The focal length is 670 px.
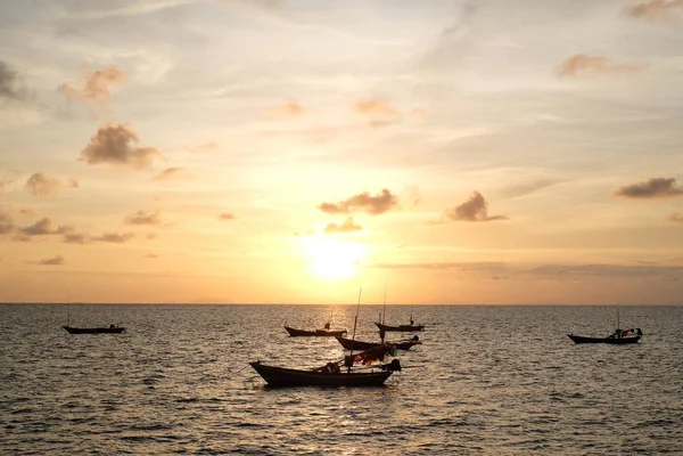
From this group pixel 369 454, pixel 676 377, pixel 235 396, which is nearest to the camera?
pixel 369 454

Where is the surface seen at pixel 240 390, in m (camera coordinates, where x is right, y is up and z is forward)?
(-9.42, -15.16, 63.03)

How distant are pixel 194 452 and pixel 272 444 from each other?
4991 millimetres

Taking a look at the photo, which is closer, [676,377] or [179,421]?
[179,421]

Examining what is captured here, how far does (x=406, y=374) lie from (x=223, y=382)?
20.8m

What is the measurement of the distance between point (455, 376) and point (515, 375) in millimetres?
7077

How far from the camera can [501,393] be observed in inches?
2435

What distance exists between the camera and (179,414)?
50.8 meters

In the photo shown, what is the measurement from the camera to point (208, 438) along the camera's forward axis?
43.2 meters

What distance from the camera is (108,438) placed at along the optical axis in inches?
1673

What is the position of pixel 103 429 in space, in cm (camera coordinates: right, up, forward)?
(-1595, -1344, 4509)

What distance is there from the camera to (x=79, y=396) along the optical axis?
58.7 metres

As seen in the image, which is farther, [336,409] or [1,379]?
[1,379]

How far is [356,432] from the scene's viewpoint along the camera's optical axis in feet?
149

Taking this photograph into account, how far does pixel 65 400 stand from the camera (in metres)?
56.2

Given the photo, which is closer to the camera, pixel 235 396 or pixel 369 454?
pixel 369 454

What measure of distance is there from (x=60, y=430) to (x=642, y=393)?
50.5 metres

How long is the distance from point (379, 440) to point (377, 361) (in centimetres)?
1974

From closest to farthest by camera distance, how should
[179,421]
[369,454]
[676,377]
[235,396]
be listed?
1. [369,454]
2. [179,421]
3. [235,396]
4. [676,377]

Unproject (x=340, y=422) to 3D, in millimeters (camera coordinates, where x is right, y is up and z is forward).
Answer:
(-41, -14032, 48750)

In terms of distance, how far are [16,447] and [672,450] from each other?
39.4 m

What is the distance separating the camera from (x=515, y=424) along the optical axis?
4781cm

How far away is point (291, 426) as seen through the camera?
46.9 meters
